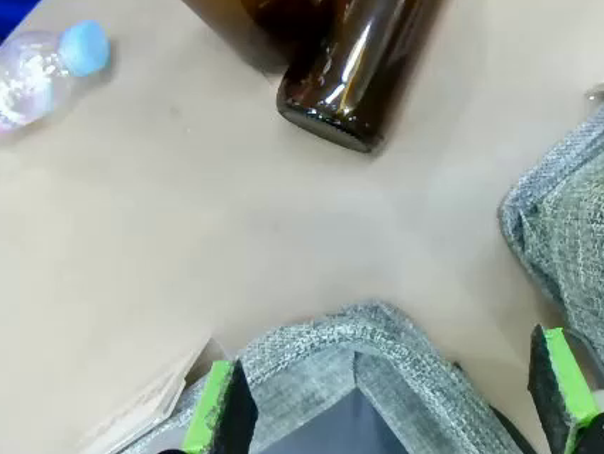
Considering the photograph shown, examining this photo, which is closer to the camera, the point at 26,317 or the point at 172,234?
the point at 172,234

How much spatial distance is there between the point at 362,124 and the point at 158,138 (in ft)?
0.44

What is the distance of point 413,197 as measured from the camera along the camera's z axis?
0.25m

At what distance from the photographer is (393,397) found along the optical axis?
0.759 feet

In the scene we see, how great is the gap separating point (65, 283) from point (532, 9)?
0.32 metres

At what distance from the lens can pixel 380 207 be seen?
9.89 inches

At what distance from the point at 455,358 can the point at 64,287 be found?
23.6 cm

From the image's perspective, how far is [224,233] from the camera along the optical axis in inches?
10.76

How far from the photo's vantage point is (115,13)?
31.0 cm

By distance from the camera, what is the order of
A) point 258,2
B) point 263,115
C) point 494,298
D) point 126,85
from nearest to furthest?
1. point 258,2
2. point 494,298
3. point 263,115
4. point 126,85

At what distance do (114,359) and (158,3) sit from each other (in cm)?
22.1

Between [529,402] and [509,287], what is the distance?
58mm

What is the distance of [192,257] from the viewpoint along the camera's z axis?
27.8 cm

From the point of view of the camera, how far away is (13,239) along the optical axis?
1.047ft

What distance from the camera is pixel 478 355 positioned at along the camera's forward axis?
0.763 feet

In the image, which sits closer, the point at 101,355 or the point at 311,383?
the point at 311,383

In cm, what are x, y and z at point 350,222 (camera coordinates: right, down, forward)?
(2.4, -0.2, 25.5)

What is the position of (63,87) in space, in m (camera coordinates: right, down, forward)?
(-0.156, -0.088, 0.300)

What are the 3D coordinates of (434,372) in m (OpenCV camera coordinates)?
(0.045, 0.051, 0.170)

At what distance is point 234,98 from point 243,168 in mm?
40

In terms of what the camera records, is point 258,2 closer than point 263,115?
Yes

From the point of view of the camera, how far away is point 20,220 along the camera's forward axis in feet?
1.04

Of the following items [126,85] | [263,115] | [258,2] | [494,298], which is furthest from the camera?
[126,85]
